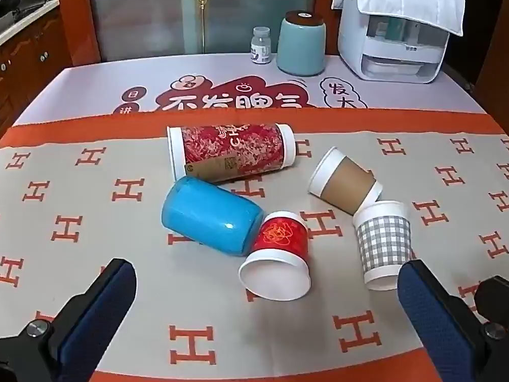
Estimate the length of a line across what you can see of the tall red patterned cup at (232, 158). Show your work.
Real span ~ 7.5 cm
Opposite edges: (231, 124), (234, 179)
Span in the image = sqrt((234 - 231)**2 + (179 - 124)**2) = 55 px
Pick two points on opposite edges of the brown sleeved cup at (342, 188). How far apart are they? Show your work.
Real span ~ 6.3 cm
Opposite edges: (332, 205), (358, 165)
Span in the image = sqrt((358 - 332)**2 + (205 - 165)**2) = 48 px
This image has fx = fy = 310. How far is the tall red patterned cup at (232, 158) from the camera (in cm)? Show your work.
Depth = focal length * real span / span in the image = 310 * 7.5 / 55 = 42.3 cm
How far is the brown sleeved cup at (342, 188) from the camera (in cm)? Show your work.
Depth = focal length * real span / span in the image = 310 * 6.3 / 48 = 40.7 cm
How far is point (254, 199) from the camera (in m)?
0.429
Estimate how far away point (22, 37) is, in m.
1.293
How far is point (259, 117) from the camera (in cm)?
57.0
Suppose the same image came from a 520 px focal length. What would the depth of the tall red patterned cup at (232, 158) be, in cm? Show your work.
Depth = focal length * real span / span in the image = 520 * 7.5 / 55 = 70.9 cm
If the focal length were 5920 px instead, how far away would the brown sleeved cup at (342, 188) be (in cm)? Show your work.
Depth = focal length * real span / span in the image = 5920 * 6.3 / 48 = 777.0 cm
